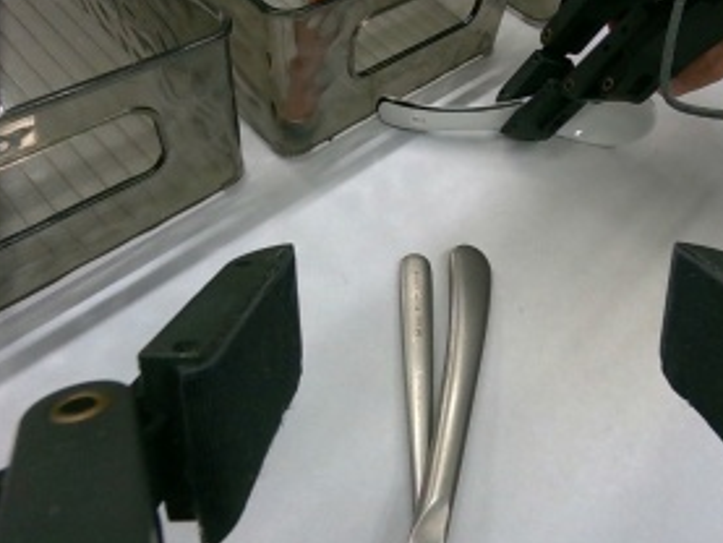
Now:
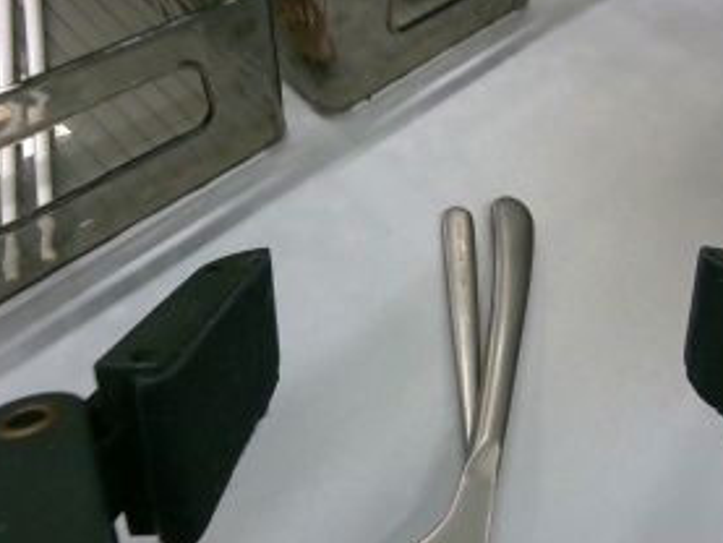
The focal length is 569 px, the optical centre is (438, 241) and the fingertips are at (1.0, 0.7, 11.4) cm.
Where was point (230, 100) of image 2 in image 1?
[188, 140]
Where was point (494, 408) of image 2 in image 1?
[446, 464]
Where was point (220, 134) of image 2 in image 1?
[175, 174]
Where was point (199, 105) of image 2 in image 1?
[154, 144]
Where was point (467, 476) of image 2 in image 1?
[415, 538]
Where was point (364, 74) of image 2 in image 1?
[325, 116]
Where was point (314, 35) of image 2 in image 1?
[273, 80]
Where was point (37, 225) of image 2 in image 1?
out of view
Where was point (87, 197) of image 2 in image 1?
[29, 240]
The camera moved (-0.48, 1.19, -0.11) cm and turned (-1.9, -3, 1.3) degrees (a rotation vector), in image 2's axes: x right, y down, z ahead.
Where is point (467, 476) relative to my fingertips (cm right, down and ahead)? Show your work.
Match in image 1: (415, 538)
Lens distortion: small
Without the rotation = (415, 538) rotated by (1.9, 3, -1.3) degrees = (451, 514)
Disparity in y = 514 - 476 = 38 px
Pixels from centre = 514 - 241 = 273 px
Depth = (focal length * move down - pixels from centre * move ahead) / disparity = (569 * 1.19 - 273 * (-0.11)) / 38 = (677.11 - (-30.03)) / 38 = 707.14 / 38 = 18.6 cm
Right of the camera = (x - centre x) * depth / focal length = (467 - 438) * 18.6 / 569 = 0.9 cm
Down from the camera = (y - centre y) * depth / focal length = (476 - 241) * 18.6 / 569 = 7.7 cm
Offset = (right, down, depth) - fingertips = (0.9, 7.7, 18.6) - (1.0, 0.7, 11.4) = (-0.1, 7.0, 7.2) cm
If I closed now, would that point be between the fingertips? no
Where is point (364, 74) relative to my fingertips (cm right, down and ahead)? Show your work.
Match in image 1: (325, 116)
Lens distortion: small
Without the rotation = (325, 116) rotated by (1.9, 3, -1.3) degrees = (352, 100)
Disparity in y = 100 - 74 = 26 px
Pixels from centre = 100 - 241 = -141 px
Depth = (focal length * move down - pixels from centre * move ahead) / disparity = (569 * 1.19 - (-141) * (-0.11)) / 26 = (677.11 - 15.51) / 26 = 661.6 / 26 = 25.4 cm
Right of the camera = (x - centre x) * depth / focal length = (364 - 438) * 25.4 / 569 = -3.3 cm
Down from the camera = (y - centre y) * depth / focal length = (74 - 241) * 25.4 / 569 = -7.5 cm
Offset = (right, down, depth) - fingertips = (-3.3, -7.5, 25.4) - (1.0, 0.7, 11.4) = (-4.3, -8.2, 14.0) cm
If I closed now, would that point be between the fingertips? no
